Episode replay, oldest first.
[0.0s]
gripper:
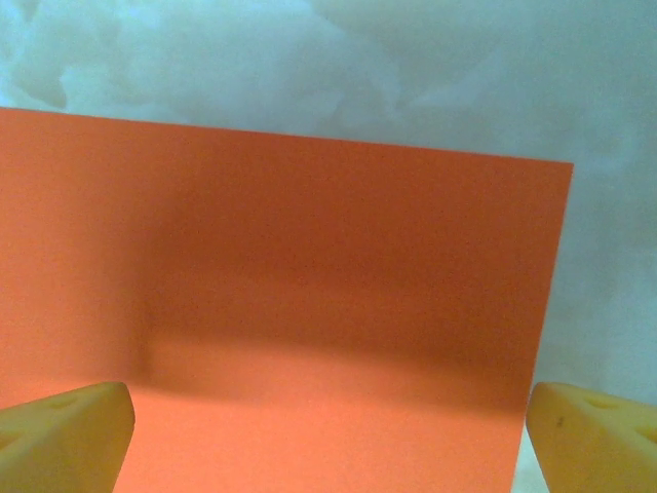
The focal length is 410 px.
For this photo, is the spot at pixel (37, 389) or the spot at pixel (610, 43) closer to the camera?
Between the spot at pixel (37, 389) and the spot at pixel (610, 43), the lens is nearest to the spot at pixel (610, 43).
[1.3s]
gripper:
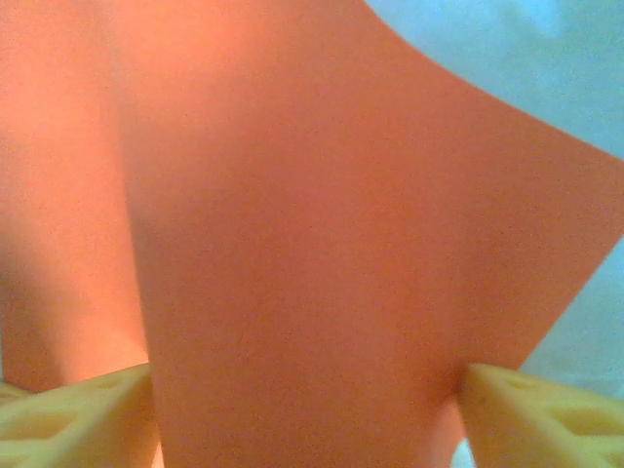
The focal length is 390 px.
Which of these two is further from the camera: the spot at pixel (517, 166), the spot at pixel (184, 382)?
Measured from the camera, the farther of the spot at pixel (517, 166) and the spot at pixel (184, 382) is the spot at pixel (184, 382).
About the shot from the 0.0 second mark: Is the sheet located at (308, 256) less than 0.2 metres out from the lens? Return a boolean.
True
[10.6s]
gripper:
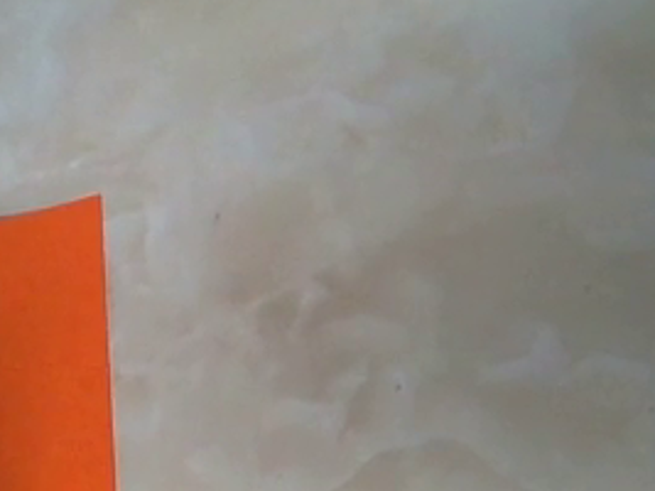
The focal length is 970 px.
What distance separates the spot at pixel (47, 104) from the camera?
The range from the camera to the spot at pixel (47, 104) is 0.211 metres.
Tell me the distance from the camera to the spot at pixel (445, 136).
The camera sees the spot at pixel (445, 136) at a depth of 0.163 metres.
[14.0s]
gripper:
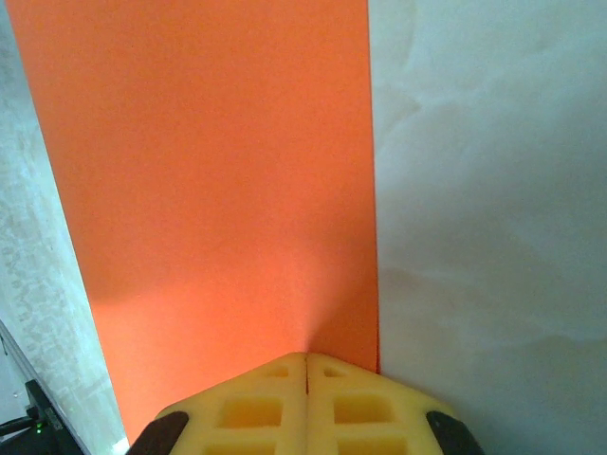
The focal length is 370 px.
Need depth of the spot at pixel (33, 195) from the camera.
The spot at pixel (33, 195) sits 0.244 metres from the camera.
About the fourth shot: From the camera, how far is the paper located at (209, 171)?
The depth of the paper located at (209, 171) is 0.098 metres.
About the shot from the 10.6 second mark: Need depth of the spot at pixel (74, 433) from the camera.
Looking through the camera, the spot at pixel (74, 433) is about 0.192 metres away.
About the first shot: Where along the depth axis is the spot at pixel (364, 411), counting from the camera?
The distance from the camera to the spot at pixel (364, 411) comes out to 0.106 metres.
